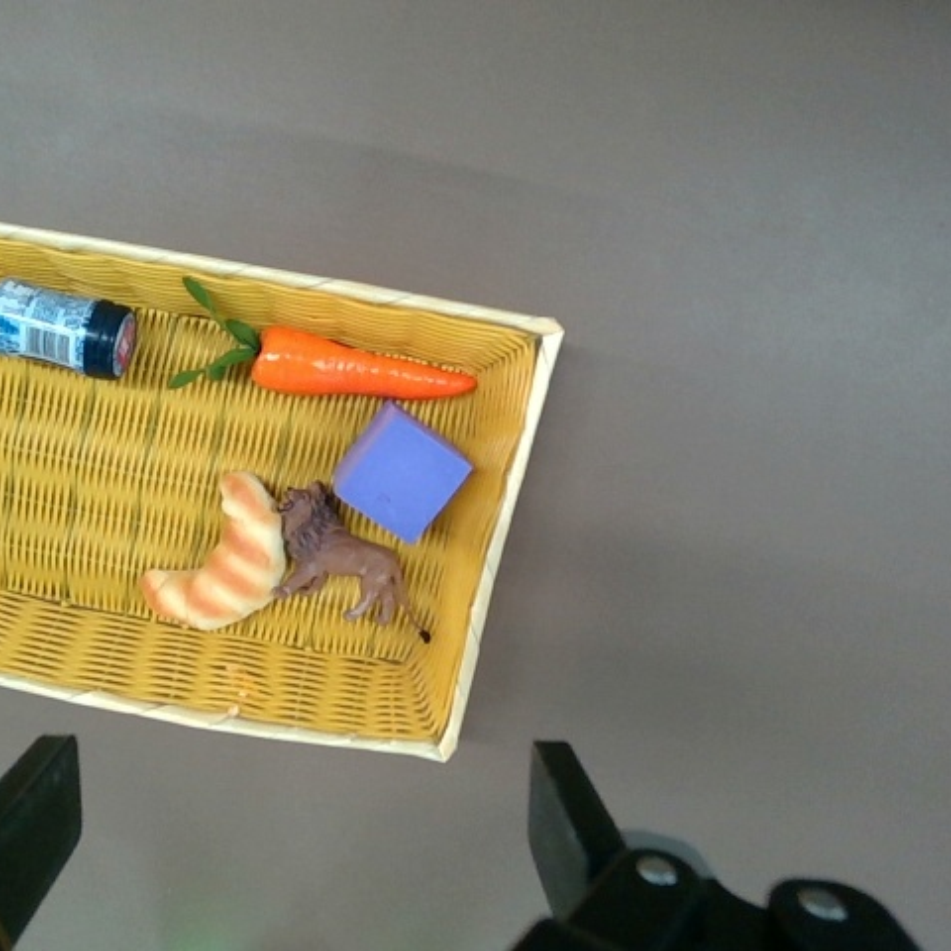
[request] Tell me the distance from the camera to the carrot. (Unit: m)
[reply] 0.478 metres.
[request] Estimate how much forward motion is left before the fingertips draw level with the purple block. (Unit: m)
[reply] 0.309 metres.
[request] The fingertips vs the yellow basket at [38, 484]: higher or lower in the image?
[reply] Lower.
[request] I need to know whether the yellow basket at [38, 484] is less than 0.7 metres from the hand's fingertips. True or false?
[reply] True.
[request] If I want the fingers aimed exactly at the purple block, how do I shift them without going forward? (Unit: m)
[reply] Right by 0.037 metres, up by 0.027 metres.
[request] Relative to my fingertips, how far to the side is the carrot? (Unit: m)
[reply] Left by 0.029 metres.
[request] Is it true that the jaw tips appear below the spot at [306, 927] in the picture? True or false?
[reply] False.
